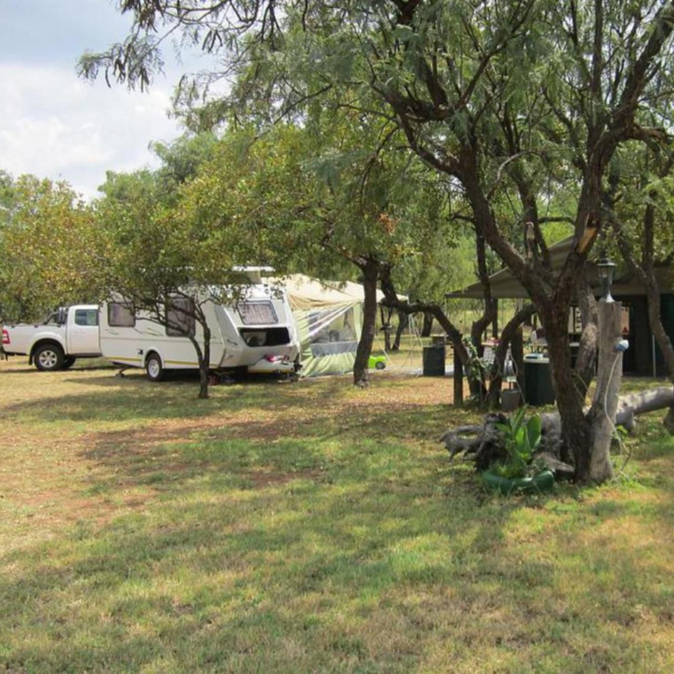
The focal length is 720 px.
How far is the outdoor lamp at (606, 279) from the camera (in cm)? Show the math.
Edges: (606, 256), (606, 302)
Actual size ≈ 39.3 cm
Size in the image = 302 - 256 = 46 px
Distance = focal length × actual size / size in the image = 720 × 39.3 / 46 = 615.1 cm
